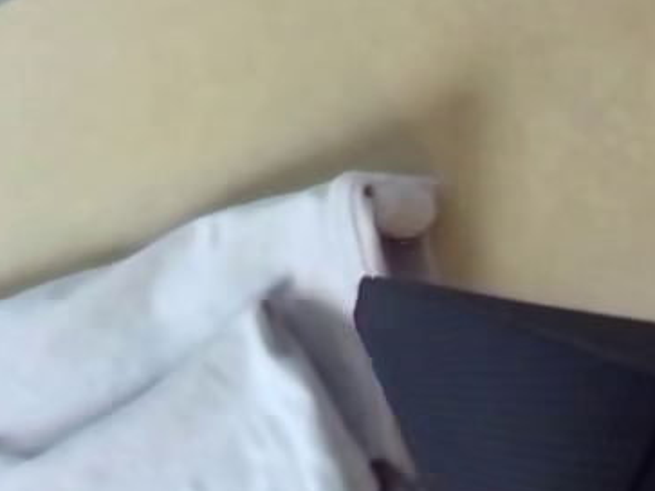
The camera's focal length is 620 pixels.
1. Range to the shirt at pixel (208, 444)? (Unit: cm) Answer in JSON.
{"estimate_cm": 24.6}
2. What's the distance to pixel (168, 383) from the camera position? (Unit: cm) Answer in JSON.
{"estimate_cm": 25.4}
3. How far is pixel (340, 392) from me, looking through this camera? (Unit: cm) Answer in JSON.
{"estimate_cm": 22.3}
